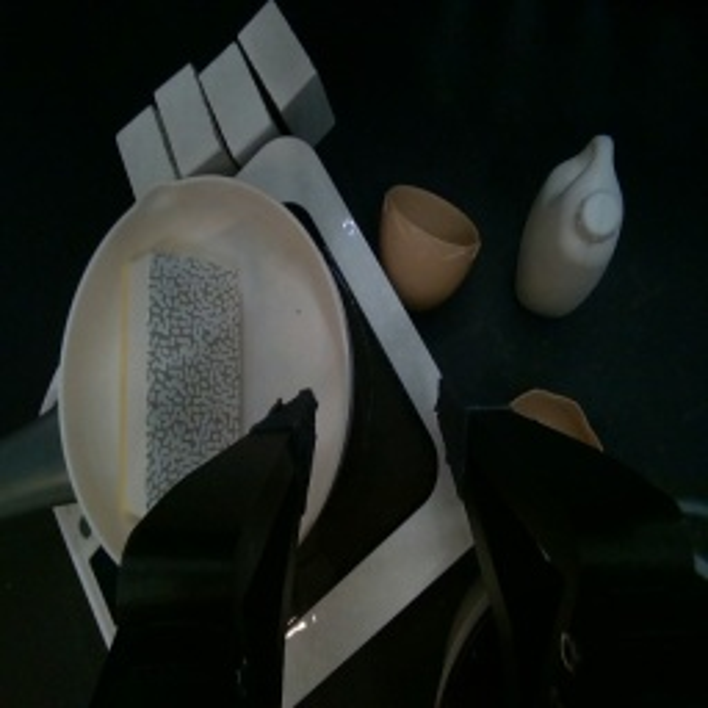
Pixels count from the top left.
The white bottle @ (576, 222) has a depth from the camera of 157 millimeters.
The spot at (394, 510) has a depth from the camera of 191 millimeters.
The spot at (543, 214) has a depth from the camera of 179 millimeters.
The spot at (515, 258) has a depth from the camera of 229 millimeters.
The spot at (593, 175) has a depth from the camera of 156 millimeters.
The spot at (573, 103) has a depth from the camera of 237 millimeters.
